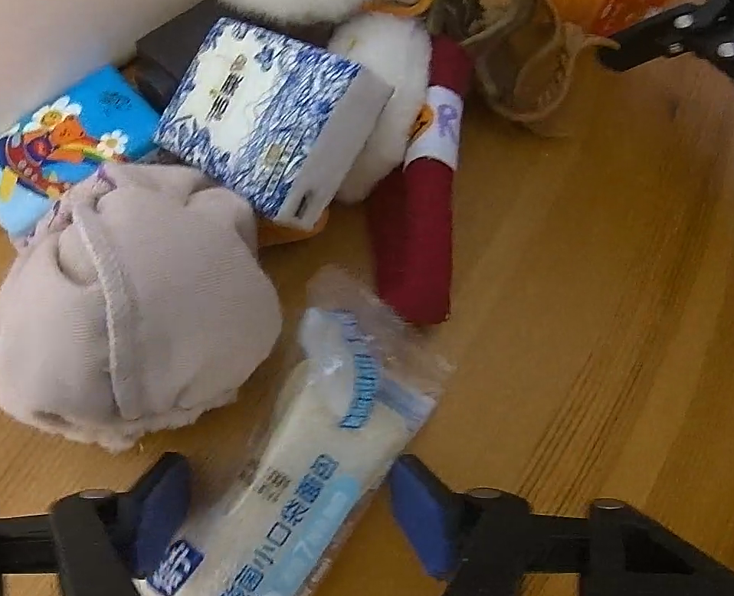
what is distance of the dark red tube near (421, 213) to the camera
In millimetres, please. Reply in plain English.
The photo places the dark red tube near (421, 213) at a depth of 166 mm.

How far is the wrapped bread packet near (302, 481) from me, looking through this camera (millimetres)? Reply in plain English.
The range from the camera to the wrapped bread packet near (302, 481) is 141 mm.

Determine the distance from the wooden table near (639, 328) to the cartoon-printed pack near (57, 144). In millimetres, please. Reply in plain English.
As the crow flies, the wooden table near (639, 328) to the cartoon-printed pack near (57, 144) is 215 mm.

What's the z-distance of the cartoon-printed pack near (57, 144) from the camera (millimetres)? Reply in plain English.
The z-distance from the camera to the cartoon-printed pack near (57, 144) is 167 mm.

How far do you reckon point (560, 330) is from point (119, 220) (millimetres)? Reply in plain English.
The segment joining point (560, 330) and point (119, 220) has a length of 145 mm.

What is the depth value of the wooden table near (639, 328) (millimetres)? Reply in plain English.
The estimated depth of the wooden table near (639, 328) from the camera is 196 mm.

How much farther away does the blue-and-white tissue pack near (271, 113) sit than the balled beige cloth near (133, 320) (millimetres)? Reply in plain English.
Relative to the camera, the blue-and-white tissue pack near (271, 113) is deeper than the balled beige cloth near (133, 320) by 31 mm.

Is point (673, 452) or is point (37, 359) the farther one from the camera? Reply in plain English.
Of point (673, 452) and point (37, 359), the one farther from the camera is point (673, 452).

